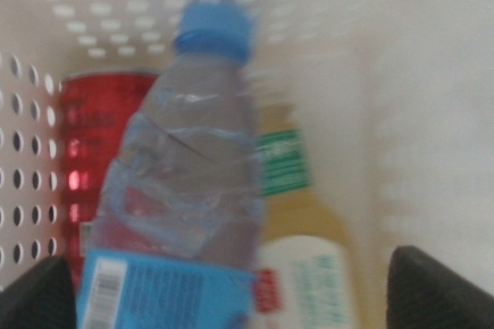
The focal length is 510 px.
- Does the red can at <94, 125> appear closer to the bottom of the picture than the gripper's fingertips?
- No
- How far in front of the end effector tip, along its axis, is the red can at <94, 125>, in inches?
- 6.0 in
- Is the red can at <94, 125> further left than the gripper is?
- Yes
